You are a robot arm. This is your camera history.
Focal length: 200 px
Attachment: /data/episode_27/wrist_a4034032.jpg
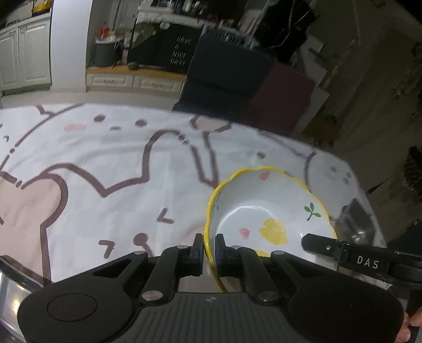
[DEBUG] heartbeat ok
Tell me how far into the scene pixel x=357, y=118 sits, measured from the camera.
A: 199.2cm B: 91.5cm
A: 199.2cm
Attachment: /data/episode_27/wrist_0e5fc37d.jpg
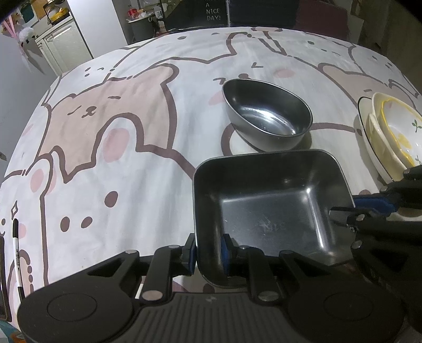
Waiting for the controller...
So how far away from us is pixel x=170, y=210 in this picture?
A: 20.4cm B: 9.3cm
A: 20.4cm
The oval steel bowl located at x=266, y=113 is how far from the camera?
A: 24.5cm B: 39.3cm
A: 24.5cm
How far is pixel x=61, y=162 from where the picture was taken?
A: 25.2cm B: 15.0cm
A: 25.2cm
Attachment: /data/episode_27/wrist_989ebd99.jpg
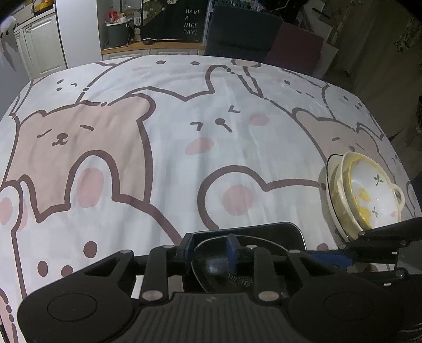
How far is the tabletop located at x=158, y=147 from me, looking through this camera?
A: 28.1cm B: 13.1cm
A: 28.1cm
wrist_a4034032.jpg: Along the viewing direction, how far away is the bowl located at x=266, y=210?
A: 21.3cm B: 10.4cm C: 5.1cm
A: 21.3cm
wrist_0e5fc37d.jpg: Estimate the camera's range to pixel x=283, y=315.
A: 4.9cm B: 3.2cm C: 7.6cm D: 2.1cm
A: 4.9cm
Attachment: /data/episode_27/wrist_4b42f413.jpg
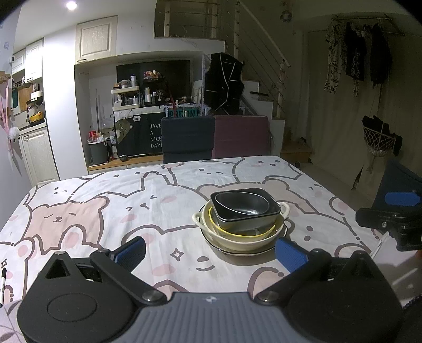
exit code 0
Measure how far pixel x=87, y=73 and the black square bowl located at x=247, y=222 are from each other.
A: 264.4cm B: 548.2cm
A: 264.4cm
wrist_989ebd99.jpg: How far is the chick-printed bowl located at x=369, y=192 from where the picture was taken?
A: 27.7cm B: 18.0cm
A: 27.7cm
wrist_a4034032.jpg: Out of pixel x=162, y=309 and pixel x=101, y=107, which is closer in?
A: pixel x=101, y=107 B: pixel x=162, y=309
B: pixel x=162, y=309
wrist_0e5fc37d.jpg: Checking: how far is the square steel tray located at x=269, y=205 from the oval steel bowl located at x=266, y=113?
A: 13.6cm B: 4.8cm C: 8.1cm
A: 13.6cm
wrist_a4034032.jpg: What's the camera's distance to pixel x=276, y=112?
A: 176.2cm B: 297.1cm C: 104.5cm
A: 176.2cm
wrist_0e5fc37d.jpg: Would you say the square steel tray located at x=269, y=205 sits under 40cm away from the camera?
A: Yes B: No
A: Yes
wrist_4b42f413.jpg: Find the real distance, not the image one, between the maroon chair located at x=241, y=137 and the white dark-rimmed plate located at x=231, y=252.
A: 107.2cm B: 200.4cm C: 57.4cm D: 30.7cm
B: 200.4cm
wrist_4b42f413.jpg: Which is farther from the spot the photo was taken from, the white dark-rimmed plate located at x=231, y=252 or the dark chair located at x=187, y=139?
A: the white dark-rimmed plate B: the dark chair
B: the dark chair
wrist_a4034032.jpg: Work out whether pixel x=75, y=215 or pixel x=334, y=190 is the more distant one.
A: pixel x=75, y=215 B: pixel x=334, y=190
B: pixel x=334, y=190
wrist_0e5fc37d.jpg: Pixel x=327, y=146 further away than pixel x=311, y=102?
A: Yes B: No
B: No
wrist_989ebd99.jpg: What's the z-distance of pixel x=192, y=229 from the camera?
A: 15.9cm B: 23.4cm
B: 23.4cm
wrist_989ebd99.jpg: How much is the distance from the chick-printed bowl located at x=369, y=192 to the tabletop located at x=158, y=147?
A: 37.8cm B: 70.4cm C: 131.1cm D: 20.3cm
A: 37.8cm
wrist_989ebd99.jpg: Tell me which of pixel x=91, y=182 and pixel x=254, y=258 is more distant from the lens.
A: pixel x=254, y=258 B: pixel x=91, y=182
B: pixel x=91, y=182
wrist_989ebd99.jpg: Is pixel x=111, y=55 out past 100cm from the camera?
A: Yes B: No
A: Yes
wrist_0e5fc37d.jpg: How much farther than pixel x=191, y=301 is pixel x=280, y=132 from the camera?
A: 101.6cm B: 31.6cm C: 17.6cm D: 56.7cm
C: 17.6cm
